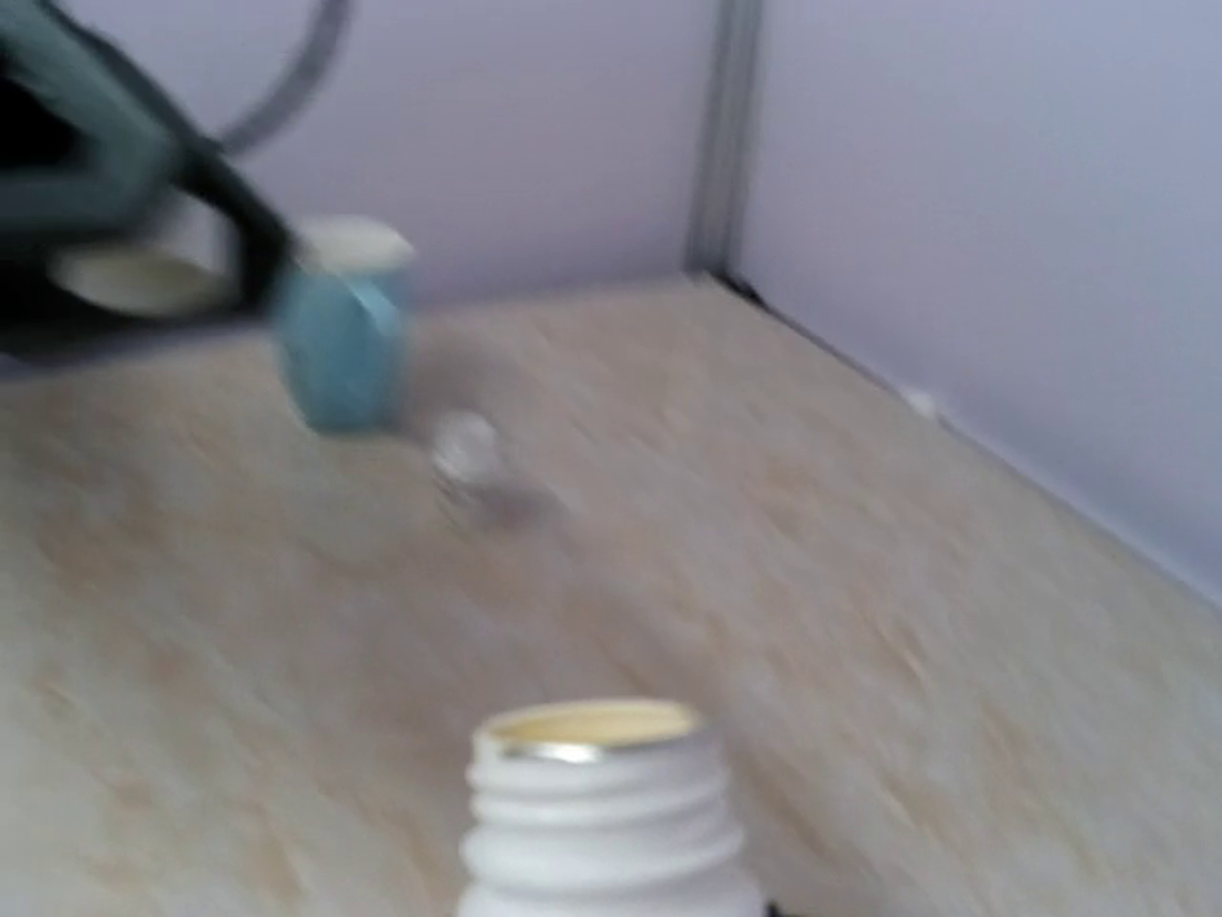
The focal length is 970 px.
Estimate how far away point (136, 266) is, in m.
0.138
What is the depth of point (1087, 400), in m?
0.620
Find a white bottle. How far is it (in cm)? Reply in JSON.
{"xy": [600, 807], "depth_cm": 7.5}
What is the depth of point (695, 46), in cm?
83.0
